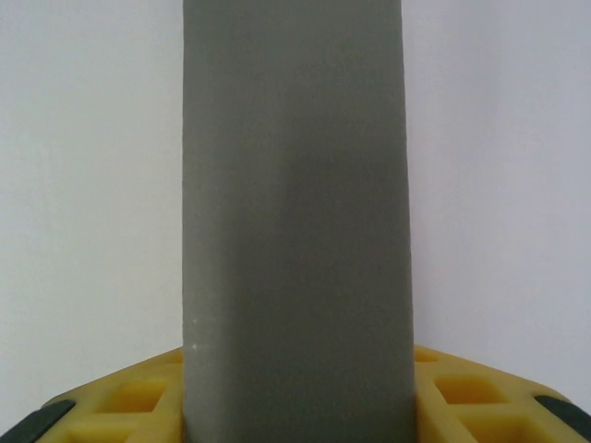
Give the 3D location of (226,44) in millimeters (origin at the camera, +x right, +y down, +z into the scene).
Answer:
(-12, -31, 63)

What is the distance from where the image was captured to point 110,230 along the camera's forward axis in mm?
139

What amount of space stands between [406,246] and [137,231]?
0.378 feet

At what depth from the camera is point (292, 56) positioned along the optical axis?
2.51 inches

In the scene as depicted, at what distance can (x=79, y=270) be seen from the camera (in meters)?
0.14

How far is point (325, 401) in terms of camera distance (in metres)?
0.06

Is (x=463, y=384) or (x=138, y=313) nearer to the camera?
(x=463, y=384)

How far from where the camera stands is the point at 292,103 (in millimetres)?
63

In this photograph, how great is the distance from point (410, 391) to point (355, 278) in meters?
0.02

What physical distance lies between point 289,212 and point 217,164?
0.01 metres

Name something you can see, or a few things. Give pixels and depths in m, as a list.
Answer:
- paper box [295, 203]: 0.062 m

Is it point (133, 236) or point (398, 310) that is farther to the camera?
point (133, 236)

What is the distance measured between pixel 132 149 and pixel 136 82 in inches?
1.04

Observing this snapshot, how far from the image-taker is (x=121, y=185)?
0.14 m

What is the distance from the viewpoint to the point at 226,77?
63 mm

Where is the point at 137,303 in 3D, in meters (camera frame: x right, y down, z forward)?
(-0.065, 0.033, 0.144)

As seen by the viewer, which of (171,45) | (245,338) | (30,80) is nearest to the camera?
(245,338)

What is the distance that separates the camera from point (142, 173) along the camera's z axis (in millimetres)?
143
